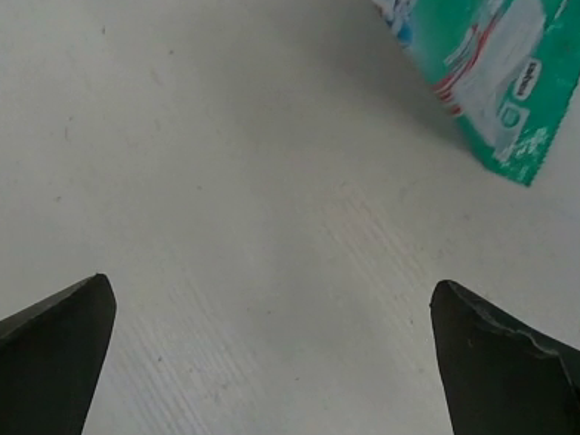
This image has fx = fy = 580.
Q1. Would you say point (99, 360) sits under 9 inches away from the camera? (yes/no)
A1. yes

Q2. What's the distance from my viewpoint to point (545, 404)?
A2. Point (545, 404) sits 82 millimeters from the camera.

